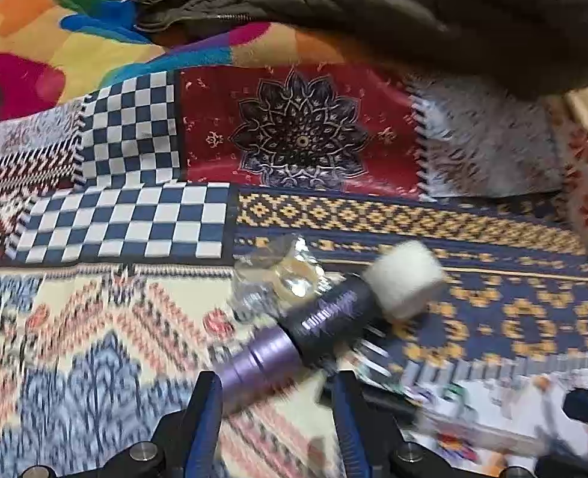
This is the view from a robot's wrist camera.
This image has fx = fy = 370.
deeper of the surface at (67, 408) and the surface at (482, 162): the surface at (482, 162)
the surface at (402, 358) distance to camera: 0.168 meters
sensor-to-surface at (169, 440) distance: 0.077 meters
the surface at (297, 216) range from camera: 0.219 meters
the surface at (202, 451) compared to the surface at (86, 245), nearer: the surface at (202, 451)
